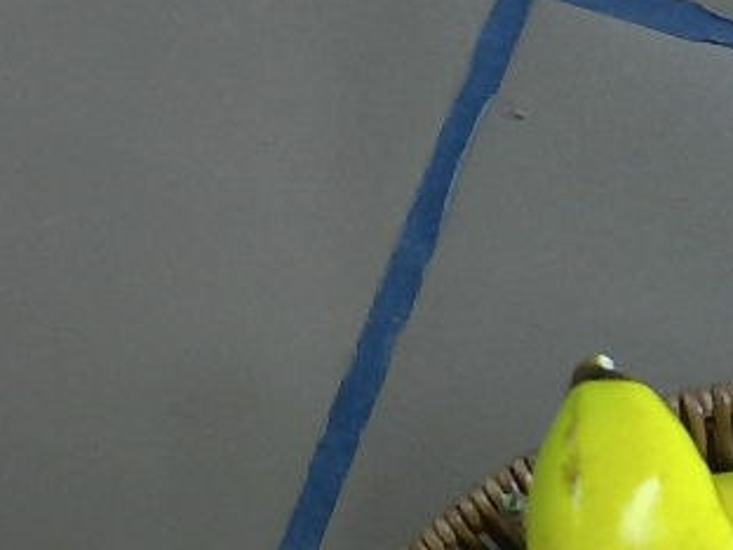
What's the range from the camera to pixel 694,74?
28.4 cm
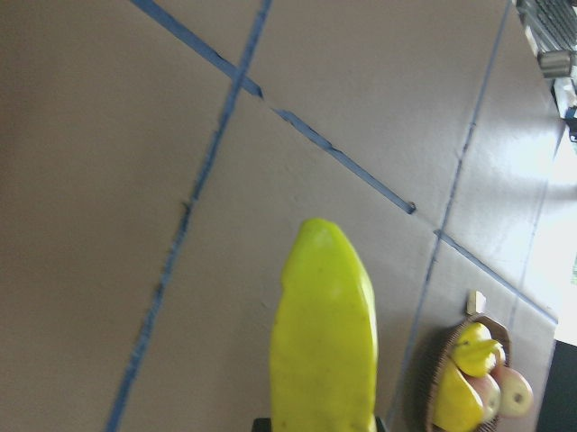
What's the range from the camera to pixel 474,22?
59.2 cm
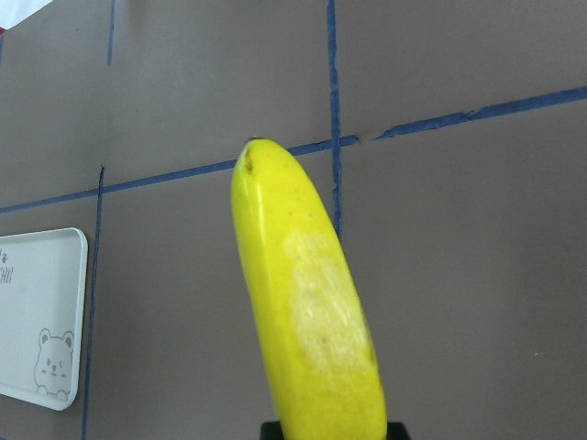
What's the range from the camera to pixel 18,290?
73.5 cm
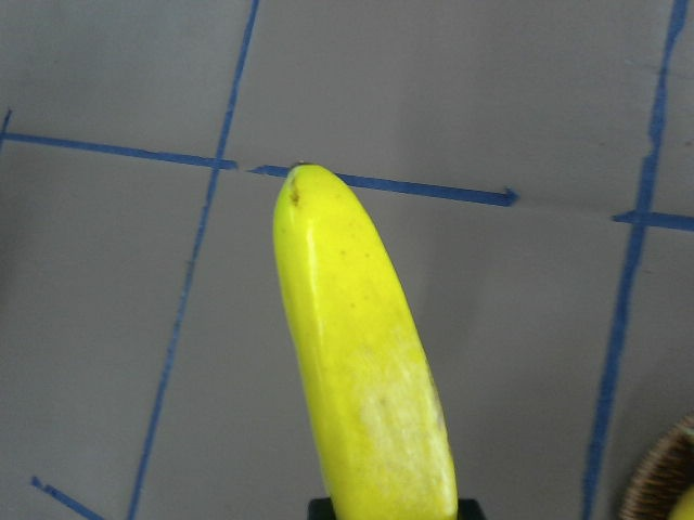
What's the range from the camera to pixel 410,504?
12.5 cm
